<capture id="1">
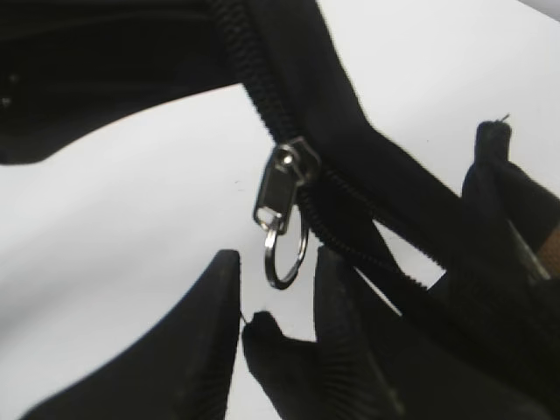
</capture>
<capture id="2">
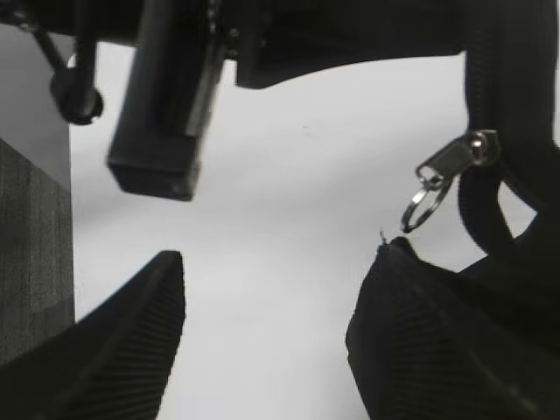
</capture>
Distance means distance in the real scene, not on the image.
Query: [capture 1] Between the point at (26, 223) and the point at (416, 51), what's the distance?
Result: 17.2 in
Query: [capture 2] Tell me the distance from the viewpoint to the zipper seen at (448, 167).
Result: 5.6 in
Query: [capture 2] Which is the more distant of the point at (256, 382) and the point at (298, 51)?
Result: The point at (256, 382)
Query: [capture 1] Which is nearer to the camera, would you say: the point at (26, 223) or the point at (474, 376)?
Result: The point at (474, 376)
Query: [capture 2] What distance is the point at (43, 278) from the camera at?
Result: 56.1 in
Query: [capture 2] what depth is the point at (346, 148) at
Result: 16.1 in
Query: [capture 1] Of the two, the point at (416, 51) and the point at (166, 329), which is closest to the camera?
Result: The point at (166, 329)
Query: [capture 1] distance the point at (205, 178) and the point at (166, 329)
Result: 13.5 in
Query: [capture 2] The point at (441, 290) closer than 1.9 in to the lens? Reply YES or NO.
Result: NO
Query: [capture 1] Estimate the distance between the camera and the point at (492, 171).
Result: 5.4 in
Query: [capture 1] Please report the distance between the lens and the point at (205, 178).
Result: 16.3 in
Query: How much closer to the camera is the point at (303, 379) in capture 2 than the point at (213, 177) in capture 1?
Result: 3.6 in
